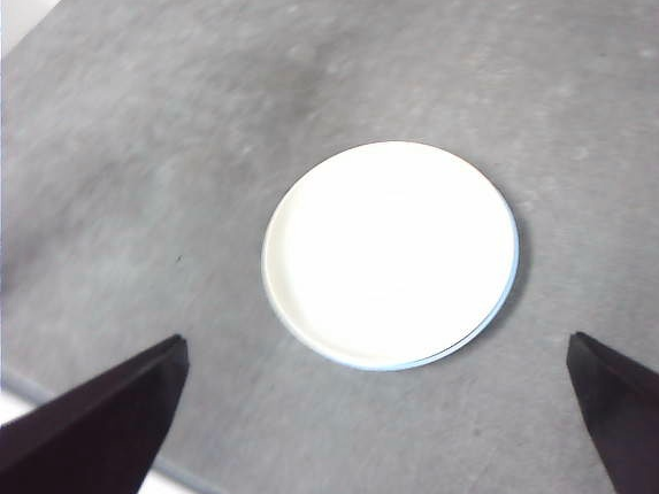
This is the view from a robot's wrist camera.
Q1. Give me the side offset to the white plate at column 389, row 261, measured from the fingertips.
A1. 1.0 cm right

Q2. What's the along-axis gap between the gripper tips and the white plate?
A2. 30.4 cm

